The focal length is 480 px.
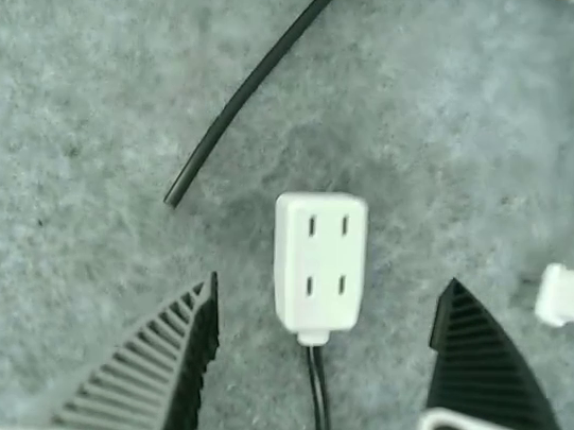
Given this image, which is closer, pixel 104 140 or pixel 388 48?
pixel 104 140

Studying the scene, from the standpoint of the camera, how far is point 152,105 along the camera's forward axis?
0.582 feet

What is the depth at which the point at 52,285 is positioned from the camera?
0.548 ft

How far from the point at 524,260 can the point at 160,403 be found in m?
0.185

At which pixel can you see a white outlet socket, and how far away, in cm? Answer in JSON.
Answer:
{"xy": [318, 264], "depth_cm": 16.9}

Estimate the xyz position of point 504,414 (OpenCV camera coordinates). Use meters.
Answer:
(0.036, 0.033, 0.080)

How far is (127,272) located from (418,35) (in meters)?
0.153

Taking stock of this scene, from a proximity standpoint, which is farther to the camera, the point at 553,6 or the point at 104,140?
the point at 553,6

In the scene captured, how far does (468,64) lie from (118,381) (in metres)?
0.192

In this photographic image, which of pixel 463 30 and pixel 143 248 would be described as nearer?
pixel 143 248

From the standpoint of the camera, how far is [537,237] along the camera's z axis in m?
0.217

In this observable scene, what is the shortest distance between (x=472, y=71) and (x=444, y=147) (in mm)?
36

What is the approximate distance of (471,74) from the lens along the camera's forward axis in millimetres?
211

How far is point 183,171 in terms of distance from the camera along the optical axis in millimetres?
176

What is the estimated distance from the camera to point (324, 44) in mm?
195

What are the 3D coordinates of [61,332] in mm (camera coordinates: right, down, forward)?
(-80, 42, 167)

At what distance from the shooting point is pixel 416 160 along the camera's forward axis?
204 millimetres

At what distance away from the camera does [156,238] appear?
0.176m
